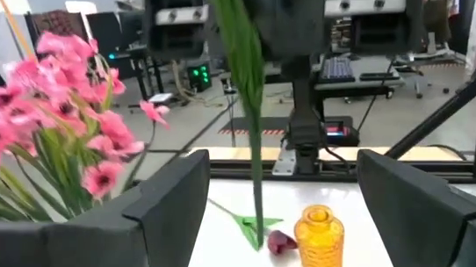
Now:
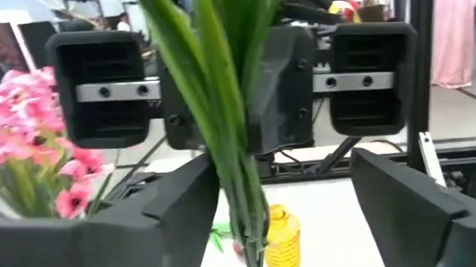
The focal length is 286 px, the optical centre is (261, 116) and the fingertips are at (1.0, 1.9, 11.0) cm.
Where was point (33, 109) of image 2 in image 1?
[65, 75]
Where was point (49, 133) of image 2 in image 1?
[80, 101]
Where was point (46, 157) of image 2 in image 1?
[74, 128]
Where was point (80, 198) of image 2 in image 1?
[108, 177]
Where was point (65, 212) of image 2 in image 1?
[91, 190]
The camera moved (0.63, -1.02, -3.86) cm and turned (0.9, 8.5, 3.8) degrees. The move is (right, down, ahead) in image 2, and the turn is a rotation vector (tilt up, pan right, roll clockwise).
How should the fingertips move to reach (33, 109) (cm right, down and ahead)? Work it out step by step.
Same point in image 1: (65, 75)
Lens distortion: small
With the camera's turn undone = (65, 75) rotated by (-0.9, -8.5, -3.8) degrees = (-7, 91)
Shift in x = -7 − 33 = -40 px
Pixels from centre = -7 − 261 = -268 px
Depth = (focal length × move right − pixels from centre × move ahead) / shift = (286 × 0.63 − (-268) × (-3.86)) / (-40) = (180.18 − 1034.48) / (-40) = -854.3 / (-40) = 21.4 cm
Right of the camera ≈ -17.3 cm
Down from the camera ≈ -0.5 cm
Offset = (right, down, depth) − fingertips = (-17.3, -0.5, 21.4) − (1.0, 1.9, 11.0) = (-18.3, -2.4, 10.4) cm
Is that point where the fingertips would close? no
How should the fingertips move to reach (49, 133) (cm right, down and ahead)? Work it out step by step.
Same point in image 1: (80, 101)
Lens distortion: small
With the camera's turn undone = (80, 101) rotated by (-0.9, -8.5, -3.8) degrees = (13, 119)
Shift in x = 13 − 49 = -36 px
Pixels from centre = 13 − 261 = -248 px
Depth = (focal length × move right − pixels from centre × move ahead) / shift = (286 × 0.63 − (-248) × (-3.86)) / (-36) = (180.18 − 957.28) / (-36) = -777.1 / (-36) = 21.6 cm
Right of the camera ≈ -16.2 cm
Down from the camera ≈ 1.3 cm
Offset = (right, down, depth) − fingertips = (-16.2, 1.3, 21.6) − (1.0, 1.9, 11.0) = (-17.2, -0.6, 10.6) cm
Is that point where the fingertips would close? no
